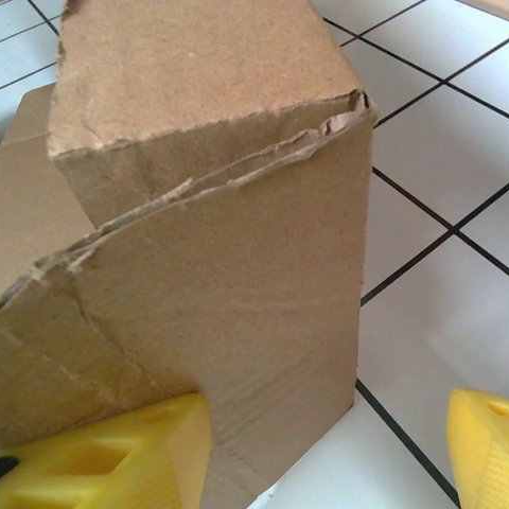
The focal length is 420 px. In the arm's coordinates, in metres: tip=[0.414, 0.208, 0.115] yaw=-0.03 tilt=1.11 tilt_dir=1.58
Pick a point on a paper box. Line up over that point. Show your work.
Paper box: pixel (212, 212)
Going straight down, the gripper lands at: (347, 486)
Gap right in the image ≈ -0.013 m
Gap up in the image ≈ 0.016 m
Image right, in the arm's axes = (cos(yaw), sin(yaw)) = (cos(-0.03), sin(-0.03)) = (1.000, -0.030)
Image up, in the arm's axes = (-sin(yaw), cos(yaw)) = (0.030, 1.000)
Move = gap right × image right + gap up × image up = -0.013 × (1.000, -0.030) + 0.016 × (0.030, 1.000) = (-0.013, 0.016) m
Goal = tip + move = (0.414, 0.208) + (-0.013, 0.016) = (0.401, 0.224) m
Distance to move = √((-0.013)² + 0.016²) = 0.021 m
Already lined up (within 0.02 m)? 0.021 ≥ 0.02, so no
